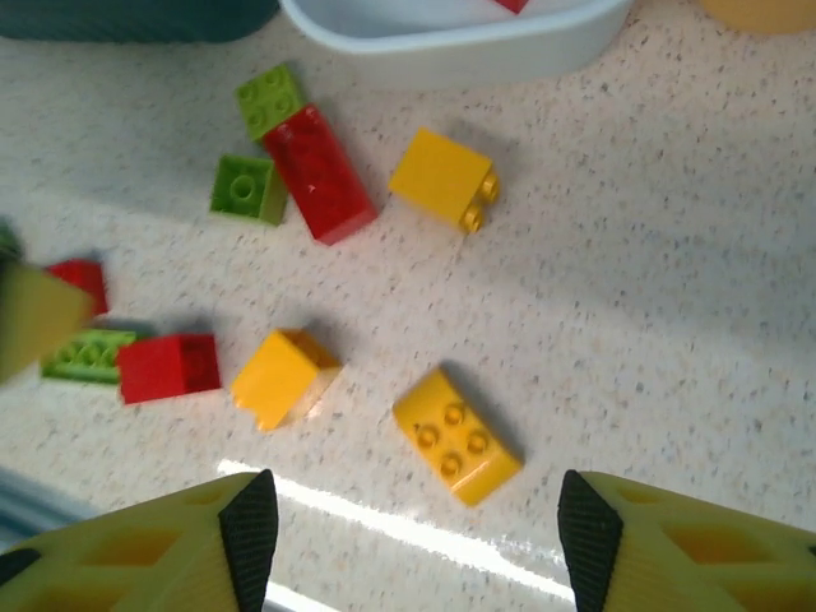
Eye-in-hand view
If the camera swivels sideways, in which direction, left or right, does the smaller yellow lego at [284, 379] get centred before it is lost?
left
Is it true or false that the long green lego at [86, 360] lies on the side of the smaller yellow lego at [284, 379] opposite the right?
true
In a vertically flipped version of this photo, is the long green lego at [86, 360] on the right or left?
left
